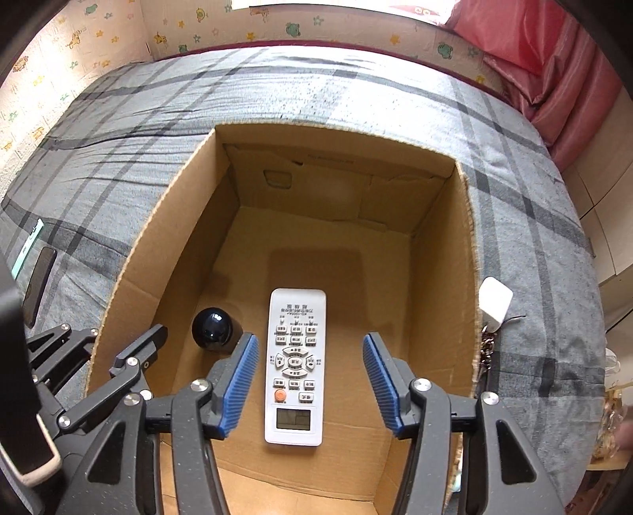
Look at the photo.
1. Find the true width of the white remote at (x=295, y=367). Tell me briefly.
Probably around 47 mm.
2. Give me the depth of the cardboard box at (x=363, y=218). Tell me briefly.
I'd say 255 mm.
